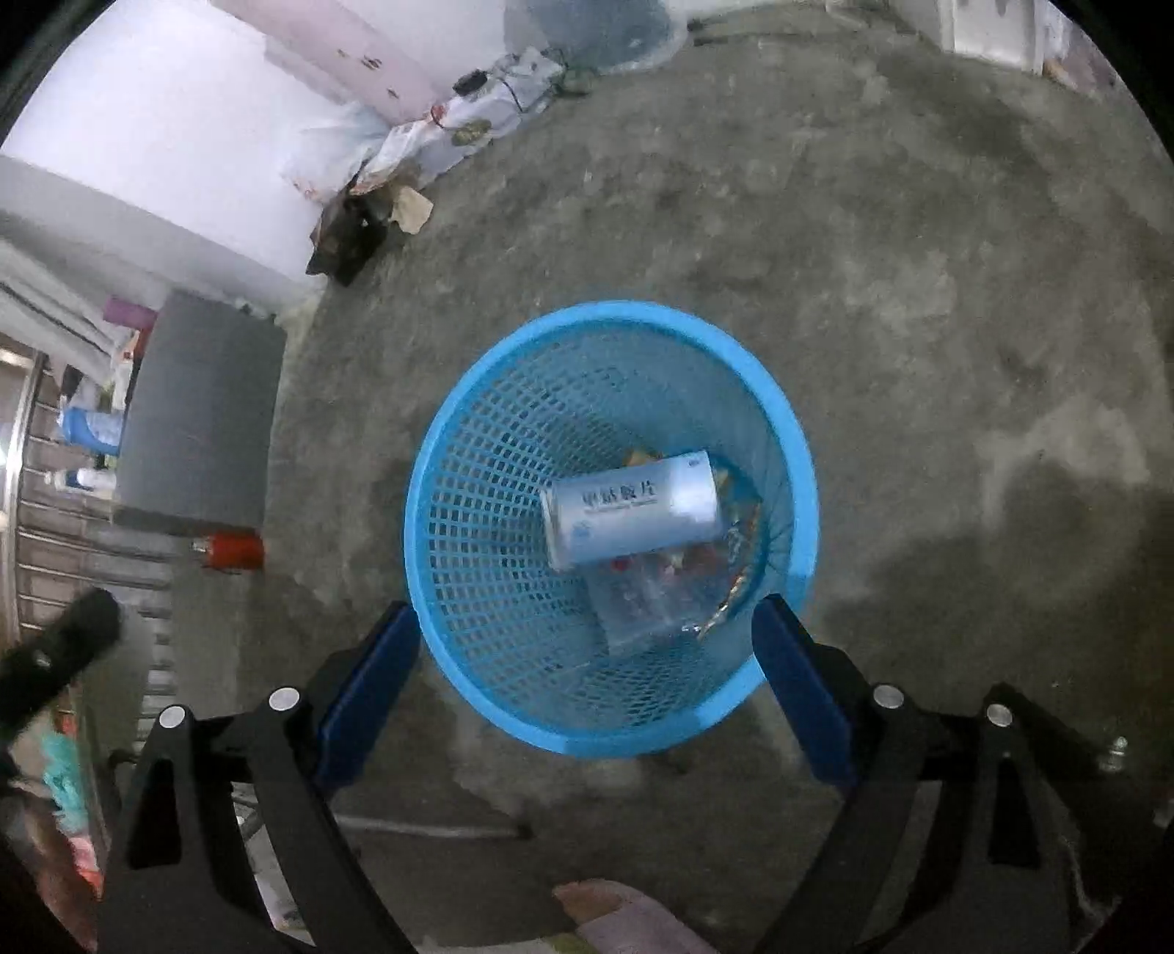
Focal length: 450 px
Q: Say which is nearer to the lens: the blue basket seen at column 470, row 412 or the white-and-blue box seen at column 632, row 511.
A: the blue basket
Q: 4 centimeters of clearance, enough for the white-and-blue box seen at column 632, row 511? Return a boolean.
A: false
